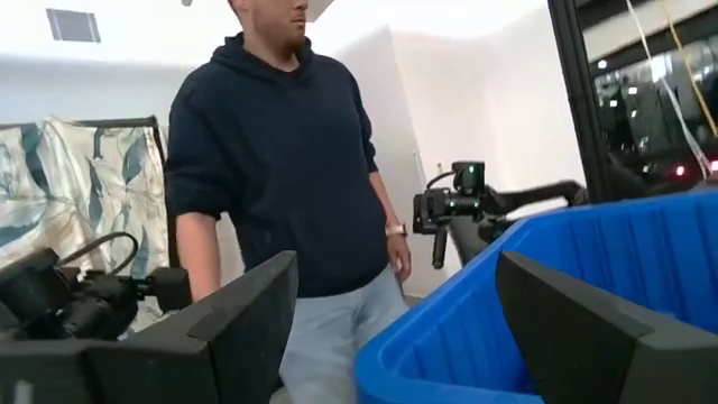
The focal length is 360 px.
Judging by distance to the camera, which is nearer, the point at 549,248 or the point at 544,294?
the point at 544,294

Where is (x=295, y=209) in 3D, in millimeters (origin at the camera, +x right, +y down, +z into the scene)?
(-142, 14, 734)

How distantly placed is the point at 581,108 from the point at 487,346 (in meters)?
0.545

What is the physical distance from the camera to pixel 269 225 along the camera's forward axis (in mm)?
726

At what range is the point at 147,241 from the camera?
80.95 inches

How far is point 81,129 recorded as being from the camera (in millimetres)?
2020

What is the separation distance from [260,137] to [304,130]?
90 mm

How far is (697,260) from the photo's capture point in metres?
0.377

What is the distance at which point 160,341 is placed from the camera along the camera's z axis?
0.186ft

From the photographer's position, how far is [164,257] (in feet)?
6.879

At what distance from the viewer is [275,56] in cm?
74.8

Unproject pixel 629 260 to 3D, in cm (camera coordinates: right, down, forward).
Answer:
(29.8, 6.7, 40.9)

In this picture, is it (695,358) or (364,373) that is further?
(364,373)

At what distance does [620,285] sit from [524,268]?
0.421 metres

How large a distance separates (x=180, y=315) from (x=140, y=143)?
2593mm

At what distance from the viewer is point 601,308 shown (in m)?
0.069

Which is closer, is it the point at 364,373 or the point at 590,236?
the point at 364,373

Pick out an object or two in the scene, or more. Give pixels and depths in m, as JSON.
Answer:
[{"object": "dark sweatshirt", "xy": [281, 168], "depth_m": 0.720}]
